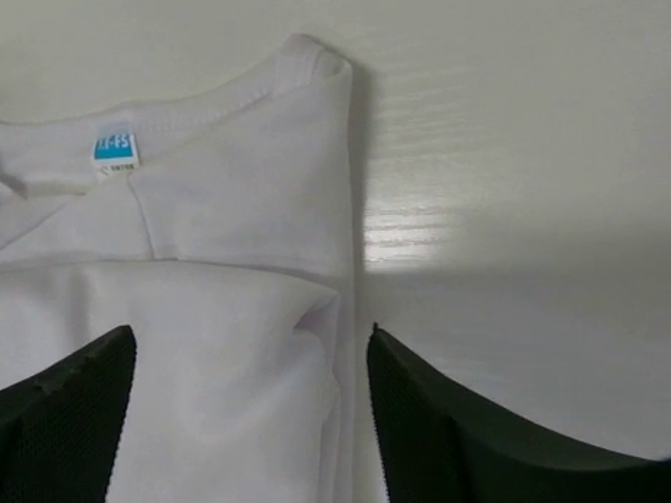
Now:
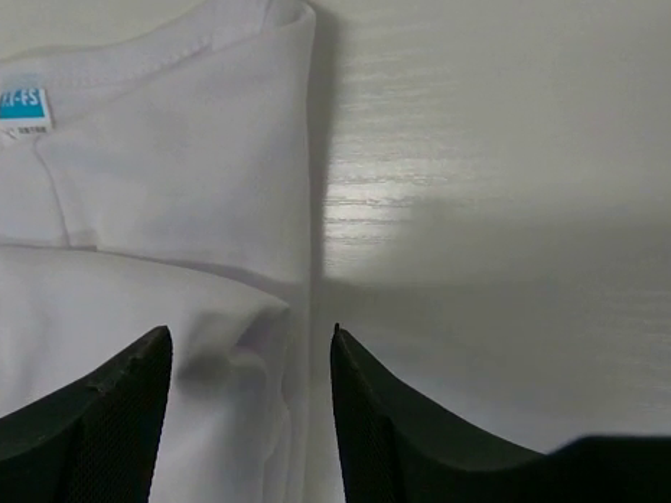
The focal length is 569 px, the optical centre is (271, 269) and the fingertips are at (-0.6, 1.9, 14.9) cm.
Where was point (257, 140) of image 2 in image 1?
[309, 166]
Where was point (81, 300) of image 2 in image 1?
[168, 300]
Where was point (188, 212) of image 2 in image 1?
[255, 225]
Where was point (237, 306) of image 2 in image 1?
[294, 297]
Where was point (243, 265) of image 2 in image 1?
[300, 265]
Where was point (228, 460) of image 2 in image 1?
[289, 423]
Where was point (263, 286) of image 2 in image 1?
[317, 280]
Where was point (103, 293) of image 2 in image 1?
[186, 293]
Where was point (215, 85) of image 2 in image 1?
[275, 125]
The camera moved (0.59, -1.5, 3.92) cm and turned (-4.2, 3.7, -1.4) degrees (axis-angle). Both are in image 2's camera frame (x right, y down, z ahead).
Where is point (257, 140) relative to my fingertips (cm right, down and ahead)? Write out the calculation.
Same point in image 1: (309, 166)
Lens distortion: small
Corrected for the turn = (309, 166) rotated by (4.2, -3.7, 1.4) degrees = (276, 123)
Shift in x = 276 - 257 = 19 px
Pixels from centre = 276 - 271 = 5 px
Depth = (focal length * move right - pixels from centre * move ahead) / shift = (569 * 0.59 - 5 * 3.92) / 19 = (335.71 - 19.6) / 19 = 316.11 / 19 = 16.6 cm
Right of the camera = (x - centre x) * depth / focal length = (257 - 271) * 16.6 / 569 = -0.4 cm
Down from the camera = (y - centre y) * depth / focal length = (140 - 269) * 16.6 / 569 = -3.8 cm
From the fingertips = (right, down, depth) - fingertips = (-0.4, -3.8, 16.6) - (-0.6, 1.9, 14.9) = (0.2, -5.7, 1.7) cm
Between the fingers? no
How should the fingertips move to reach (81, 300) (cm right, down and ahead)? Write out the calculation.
Same point in image 1: (168, 300)
Lens distortion: small
Corrected for the turn = (168, 300) rotated by (4.2, -3.7, 1.4) degrees = (129, 255)
Shift in x = 129 - 81 = 48 px
Pixels from centre = 129 - 271 = -142 px
Depth = (focal length * move right - pixels from centre * move ahead) / shift = (569 * 0.59 - (-142) * 3.92) / 48 = (335.71 - (-556.64)) / 48 = 892.35 / 48 = 18.6 cm
Right of the camera = (x - centre x) * depth / focal length = (81 - 271) * 18.6 / 569 = -6.2 cm
Down from the camera = (y - centre y) * depth / focal length = (300 - 269) * 18.6 / 569 = 1.0 cm
From the fingertips = (right, down, depth) - fingertips = (-6.2, 1.0, 18.6) - (-0.6, 1.9, 14.9) = (-5.6, -0.9, 3.7) cm
Between the fingers? no
